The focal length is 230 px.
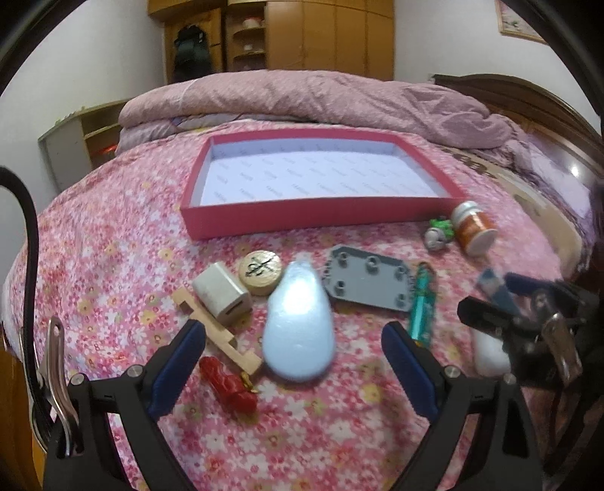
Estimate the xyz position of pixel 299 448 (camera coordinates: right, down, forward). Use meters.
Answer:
(0.004, 0.098, 0.090)

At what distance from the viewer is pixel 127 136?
61.8 centimetres

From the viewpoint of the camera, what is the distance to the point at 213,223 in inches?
6.61

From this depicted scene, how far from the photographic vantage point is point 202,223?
167 mm

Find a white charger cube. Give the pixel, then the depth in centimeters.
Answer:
[223, 298], 12.4 centimeters

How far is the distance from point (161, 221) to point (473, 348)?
28.4cm

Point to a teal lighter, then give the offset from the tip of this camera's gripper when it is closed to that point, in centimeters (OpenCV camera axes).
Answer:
(423, 302), offset (8.6, -0.5, 0.3)

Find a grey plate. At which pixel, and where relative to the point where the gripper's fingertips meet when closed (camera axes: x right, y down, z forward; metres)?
(368, 277), offset (0.054, -0.021, 0.029)

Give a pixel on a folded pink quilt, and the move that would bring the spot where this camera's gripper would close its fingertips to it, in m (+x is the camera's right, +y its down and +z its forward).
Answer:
(302,98), offset (0.032, -0.550, 0.488)

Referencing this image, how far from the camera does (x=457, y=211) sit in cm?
18.5

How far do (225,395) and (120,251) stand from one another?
0.544 feet

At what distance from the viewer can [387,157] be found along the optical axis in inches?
11.99

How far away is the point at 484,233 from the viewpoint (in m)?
0.157

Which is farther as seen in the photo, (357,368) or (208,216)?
(208,216)

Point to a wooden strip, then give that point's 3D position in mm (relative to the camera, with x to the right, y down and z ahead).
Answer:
(217, 336), at (-43, 45, 122)

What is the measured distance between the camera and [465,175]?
0.322m

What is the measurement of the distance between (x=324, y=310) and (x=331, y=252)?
0.049 meters

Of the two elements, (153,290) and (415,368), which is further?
(153,290)

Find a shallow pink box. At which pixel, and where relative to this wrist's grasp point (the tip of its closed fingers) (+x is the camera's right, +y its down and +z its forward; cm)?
(242, 221), offset (-3.8, -6.3, 4.1)

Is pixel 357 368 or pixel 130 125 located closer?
pixel 357 368

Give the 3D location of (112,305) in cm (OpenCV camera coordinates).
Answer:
(-14.2, 3.7, 13.9)

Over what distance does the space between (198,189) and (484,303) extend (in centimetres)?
25.3

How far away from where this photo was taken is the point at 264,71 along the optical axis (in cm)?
64.6
